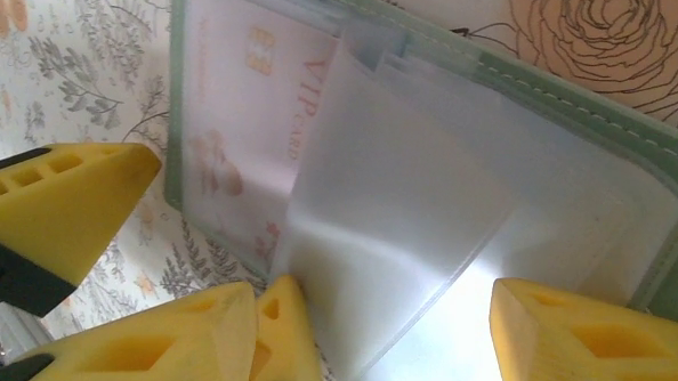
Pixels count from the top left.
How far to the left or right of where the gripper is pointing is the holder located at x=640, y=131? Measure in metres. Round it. right by 0.05 metres
